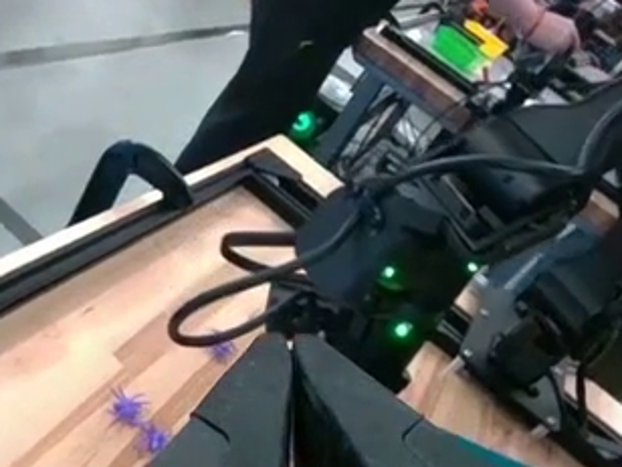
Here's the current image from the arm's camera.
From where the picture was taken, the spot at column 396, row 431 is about 7.2 cm away.
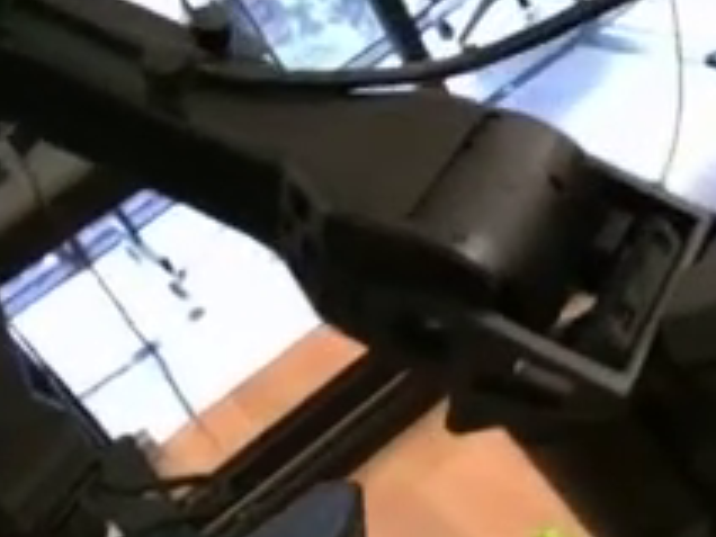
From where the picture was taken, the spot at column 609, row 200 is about 31.7 cm away.
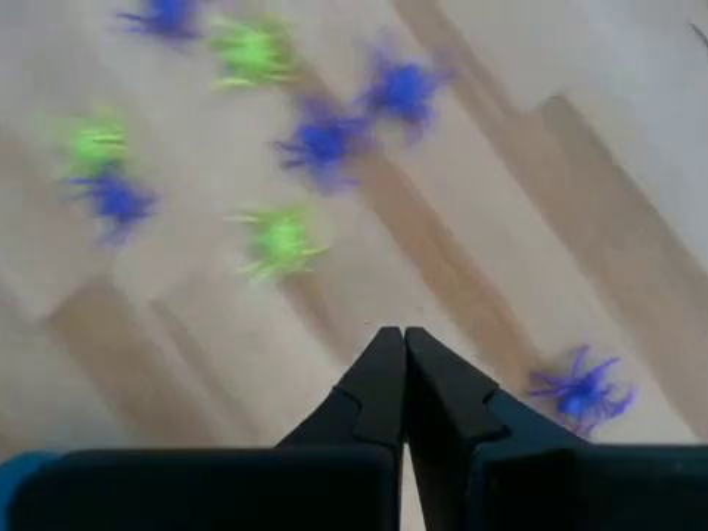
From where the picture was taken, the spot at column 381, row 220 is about 16.3 cm away.
